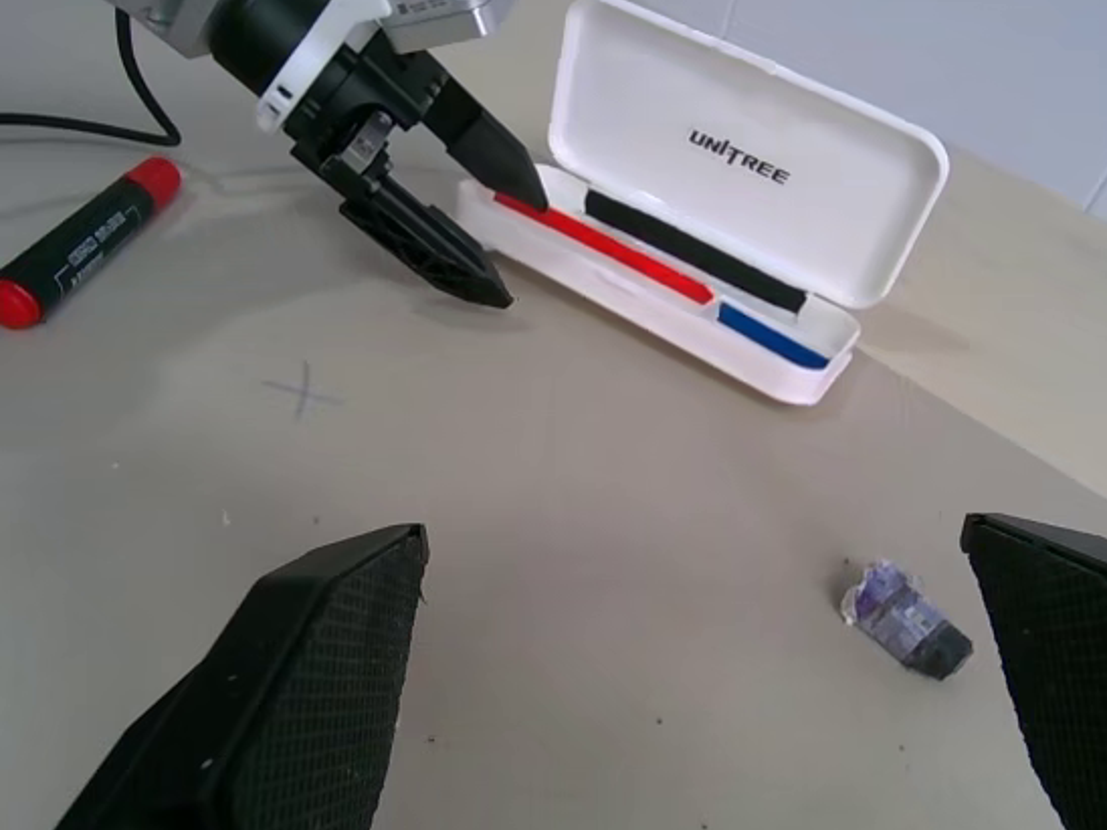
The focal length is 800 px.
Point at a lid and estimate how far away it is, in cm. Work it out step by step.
Position in the image: (760, 160)
Edge pixels: (557, 76), (917, 232)
Span in the image = √((917 - 557)² + (232 - 76)²) = 392 px
True span ≈ 18.3 cm
Distance = focal length × true span / span in the image = 800 × 18.3 / 392 = 37.3 cm
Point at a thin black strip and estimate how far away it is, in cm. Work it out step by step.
Position in the image: (609, 211)
Edge pixels: (587, 200), (803, 305)
Span in the image = √((803 - 587)² + (305 - 200)²) = 240 px
True span ≈ 12.0 cm
Distance = focal length × true span / span in the image = 800 × 12.0 / 240 = 40.0 cm
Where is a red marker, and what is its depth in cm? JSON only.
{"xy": [102, 227], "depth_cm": 31.2}
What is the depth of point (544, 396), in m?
0.31
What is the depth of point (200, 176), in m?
0.38
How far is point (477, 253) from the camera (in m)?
0.33
